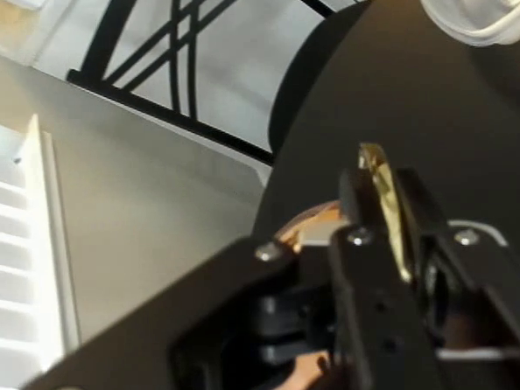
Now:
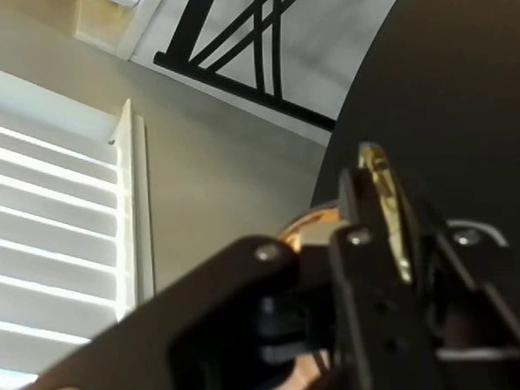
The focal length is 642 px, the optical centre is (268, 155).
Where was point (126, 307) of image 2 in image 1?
[49, 349]
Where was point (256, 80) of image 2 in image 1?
[171, 101]
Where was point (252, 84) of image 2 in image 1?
[168, 105]
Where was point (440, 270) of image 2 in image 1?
on the gripper
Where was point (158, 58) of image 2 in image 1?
[70, 75]
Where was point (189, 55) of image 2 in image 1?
[103, 73]
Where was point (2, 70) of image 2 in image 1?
out of view
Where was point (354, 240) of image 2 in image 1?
on the gripper
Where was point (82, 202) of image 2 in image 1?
out of view
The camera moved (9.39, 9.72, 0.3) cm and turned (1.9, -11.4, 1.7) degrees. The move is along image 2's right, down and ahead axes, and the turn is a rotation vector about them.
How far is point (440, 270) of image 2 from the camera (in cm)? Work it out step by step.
Same point in image 1: it moves with the camera, so can't triangulate
Depth by eye ≈ 12.7 cm
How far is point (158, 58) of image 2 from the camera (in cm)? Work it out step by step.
Same point in image 1: (70, 75)
Lens distortion: small
With the camera's turn undone = (70, 75) rotated by (-1.9, 11.4, -1.7) degrees = (202, 103)
Disparity in y = 103 − 58 = 45 px
Pixels from centre = 103 − 155 = -52 px
Depth = (focal length × move down − pixels from centre × move ahead) ÷ disparity = (642 × 9.72 − (-52) × 0.3) ÷ 45 = (6240.24 − (-15.6)) ÷ 45 = 6255.84 ÷ 45 = 139.0 cm
